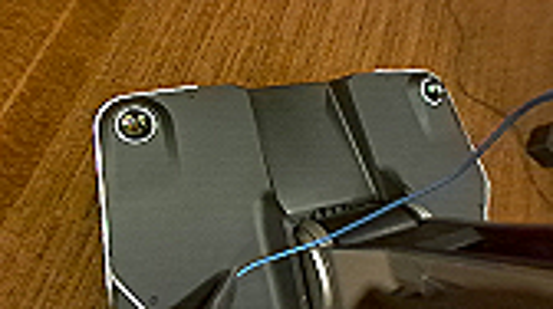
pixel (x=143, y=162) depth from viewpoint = 41.7 centimetres
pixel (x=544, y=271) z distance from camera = 17.0 centimetres
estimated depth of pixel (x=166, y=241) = 40.7 centimetres
